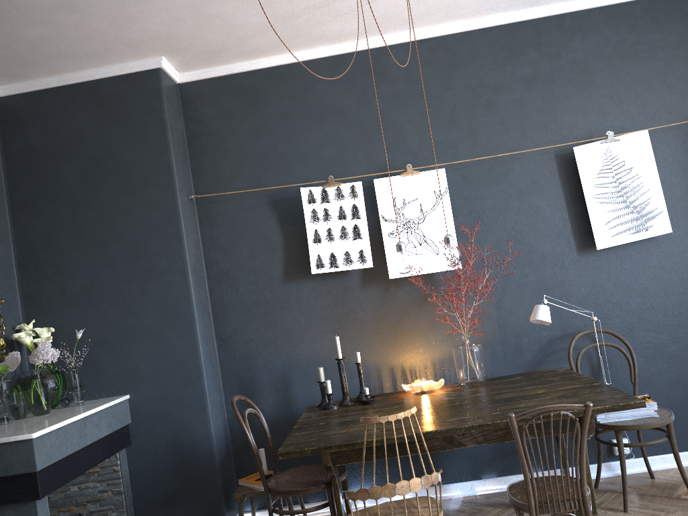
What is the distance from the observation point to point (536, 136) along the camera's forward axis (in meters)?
3.84

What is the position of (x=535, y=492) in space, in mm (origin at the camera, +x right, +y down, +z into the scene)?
(770, 907, 2399)

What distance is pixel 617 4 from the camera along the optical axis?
151 inches

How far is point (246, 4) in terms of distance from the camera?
10.6ft

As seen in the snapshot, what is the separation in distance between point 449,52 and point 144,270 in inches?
94.6

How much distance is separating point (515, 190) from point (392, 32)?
4.26 ft

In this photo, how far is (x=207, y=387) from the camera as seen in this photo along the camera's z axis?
11.9ft

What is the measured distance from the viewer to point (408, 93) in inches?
154

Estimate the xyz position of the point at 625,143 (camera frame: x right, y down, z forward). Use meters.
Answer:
(1.75, -0.77, 3.71)

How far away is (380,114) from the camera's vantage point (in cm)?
391

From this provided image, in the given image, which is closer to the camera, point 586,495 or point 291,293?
point 586,495

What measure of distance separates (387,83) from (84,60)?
1.87m

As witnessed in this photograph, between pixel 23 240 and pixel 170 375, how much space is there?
1270 mm

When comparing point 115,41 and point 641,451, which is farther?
point 641,451

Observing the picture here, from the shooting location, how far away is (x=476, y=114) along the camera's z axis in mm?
3869

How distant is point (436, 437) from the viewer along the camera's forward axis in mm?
2825

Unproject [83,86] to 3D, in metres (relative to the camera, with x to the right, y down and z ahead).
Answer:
(-1.64, -1.14, 3.74)

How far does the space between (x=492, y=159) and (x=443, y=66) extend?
691 mm

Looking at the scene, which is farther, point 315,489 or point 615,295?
point 615,295

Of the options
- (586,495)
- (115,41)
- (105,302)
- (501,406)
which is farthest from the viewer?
(105,302)

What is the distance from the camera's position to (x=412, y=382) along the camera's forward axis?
11.9ft

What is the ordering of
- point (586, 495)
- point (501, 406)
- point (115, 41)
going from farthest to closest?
point (115, 41) → point (501, 406) → point (586, 495)

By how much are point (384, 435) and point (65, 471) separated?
162 cm
